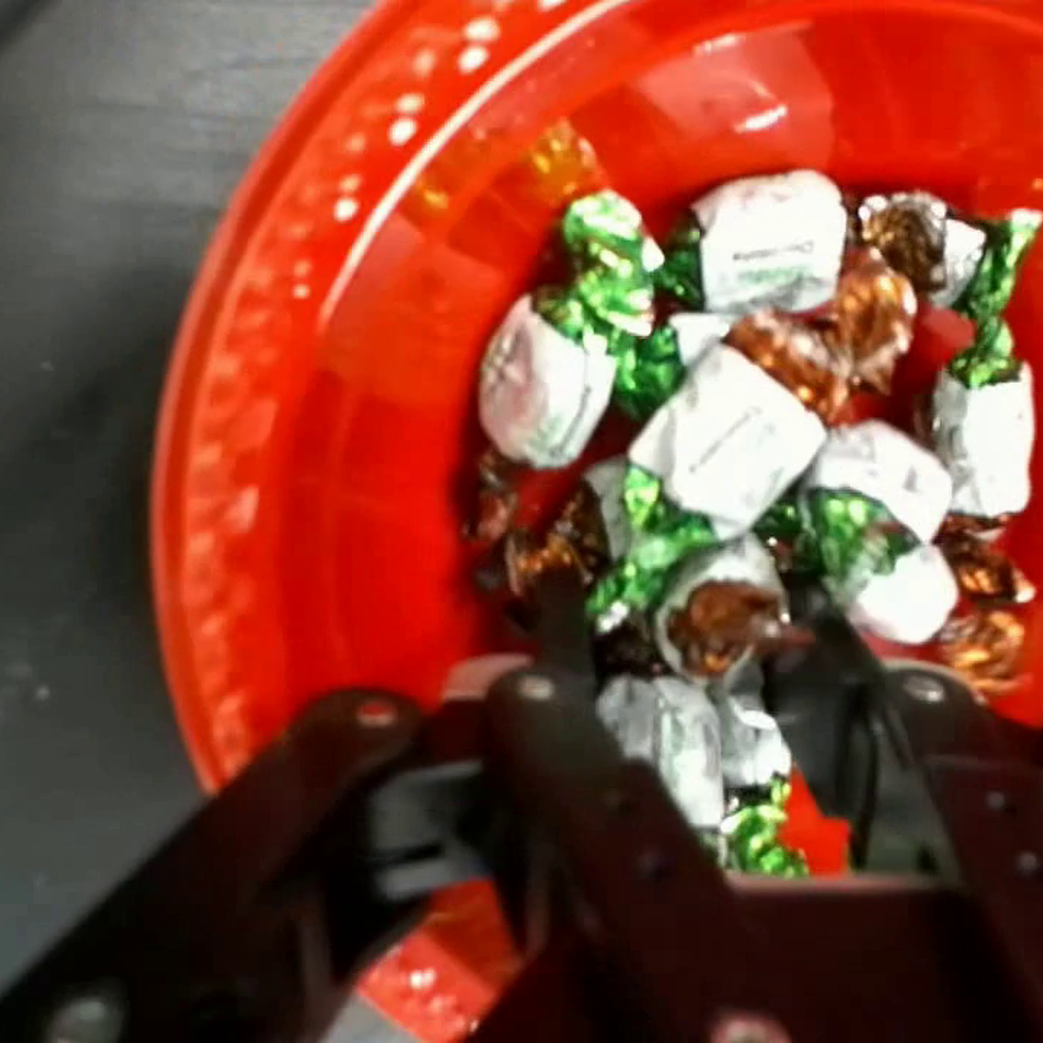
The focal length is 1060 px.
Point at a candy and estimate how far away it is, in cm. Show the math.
Pixel: (761, 236)
Opposite edges: (669, 241), (845, 241)
Apparent span = 845 − 669 = 176 px
Physical span ≈ 2.5 cm
Depth = focal length × physical span ÷ apparent span = 1060 × 2.5 ÷ 176 = 15.1 cm
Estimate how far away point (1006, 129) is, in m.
0.150
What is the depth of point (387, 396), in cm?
14.7
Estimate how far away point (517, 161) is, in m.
0.137
